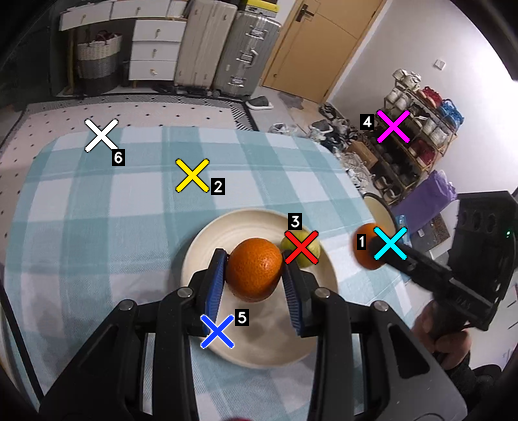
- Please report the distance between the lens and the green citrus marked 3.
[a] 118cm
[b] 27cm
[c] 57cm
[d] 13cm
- b
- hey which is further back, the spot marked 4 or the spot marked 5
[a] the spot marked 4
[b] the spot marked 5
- a
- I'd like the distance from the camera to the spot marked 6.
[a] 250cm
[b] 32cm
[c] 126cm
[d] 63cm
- b
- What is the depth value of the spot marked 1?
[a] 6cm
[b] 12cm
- b
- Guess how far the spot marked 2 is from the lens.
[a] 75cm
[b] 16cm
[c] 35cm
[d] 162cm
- c
